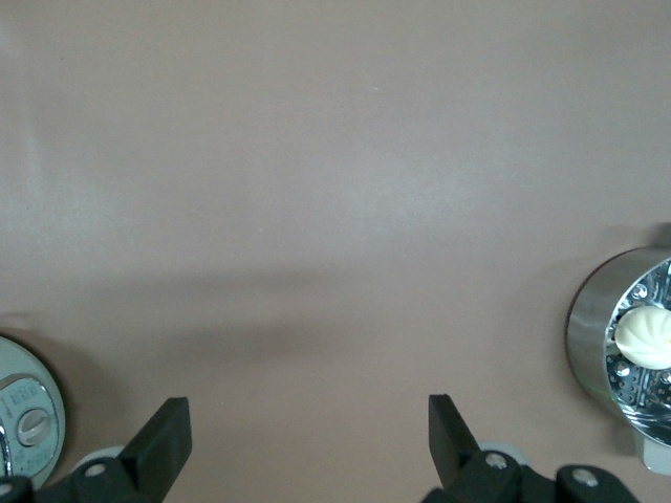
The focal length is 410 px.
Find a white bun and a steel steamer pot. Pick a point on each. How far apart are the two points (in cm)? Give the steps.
White bun: at (642, 333), depth: about 51.3 cm
Steel steamer pot: at (590, 336), depth: about 49.7 cm
Gap in the image plane: about 7.6 cm
Depth gap = 51.3 - 49.7 = 1.6 cm
Distance = sqrt(gap in the image plane^2 + depth gap^2) = sqrt(7.6^2 + 1.6^2) = 7.8 cm
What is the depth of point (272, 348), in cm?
54.1
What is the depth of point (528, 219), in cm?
52.4
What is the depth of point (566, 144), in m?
0.515
